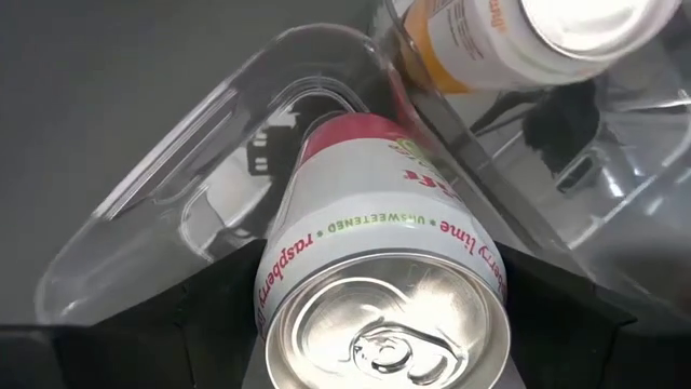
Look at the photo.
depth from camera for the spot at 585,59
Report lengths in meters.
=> 0.119 meters from the camera.
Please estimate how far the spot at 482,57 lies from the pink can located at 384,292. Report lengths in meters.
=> It's about 0.111 meters.
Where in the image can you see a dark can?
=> This photo doesn't show any dark can.
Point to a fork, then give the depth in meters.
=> I don't see the fork anywhere in the frame.
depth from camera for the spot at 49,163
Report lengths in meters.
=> Maybe 0.222 meters.
